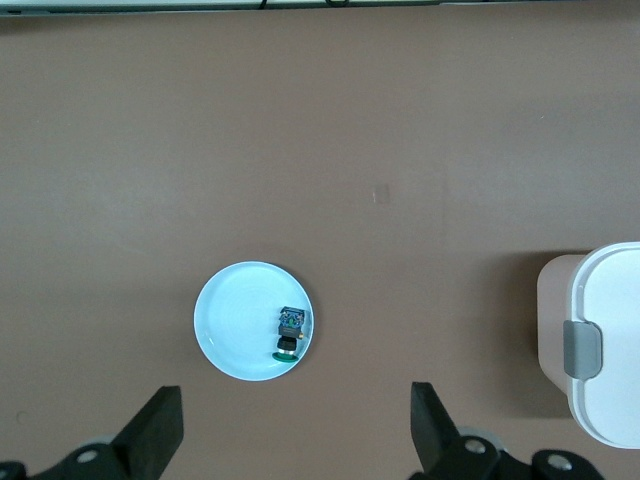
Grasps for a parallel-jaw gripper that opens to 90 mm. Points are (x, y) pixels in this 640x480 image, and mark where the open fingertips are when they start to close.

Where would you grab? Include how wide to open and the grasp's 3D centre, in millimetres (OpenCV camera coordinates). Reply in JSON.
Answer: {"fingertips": [[271, 336], [302, 365]], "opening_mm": 66, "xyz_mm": [-56, 165, 599]}

